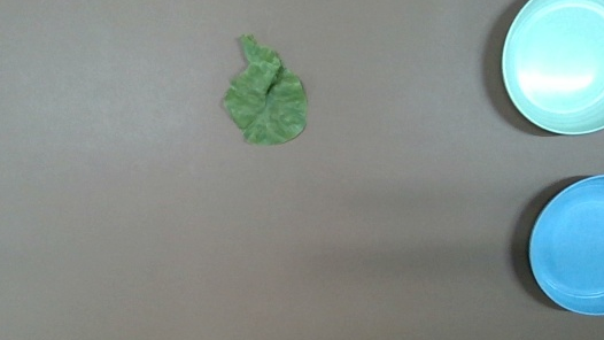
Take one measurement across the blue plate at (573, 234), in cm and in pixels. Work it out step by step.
Physical size ~ 17.8 cm
Opposite edges: (572, 185), (572, 310)
Size in pixels = 310 - 185 = 125 px
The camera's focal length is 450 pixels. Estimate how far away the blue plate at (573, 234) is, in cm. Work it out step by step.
Depth = focal length * physical size / size in pixels = 450 * 17.8 / 125 = 64.1 cm
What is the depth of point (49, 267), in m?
0.653
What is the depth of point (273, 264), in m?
0.645
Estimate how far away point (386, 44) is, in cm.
59.7
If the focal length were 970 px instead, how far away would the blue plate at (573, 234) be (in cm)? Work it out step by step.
Depth = focal length * physical size / size in pixels = 970 * 17.8 / 125 = 138.1 cm
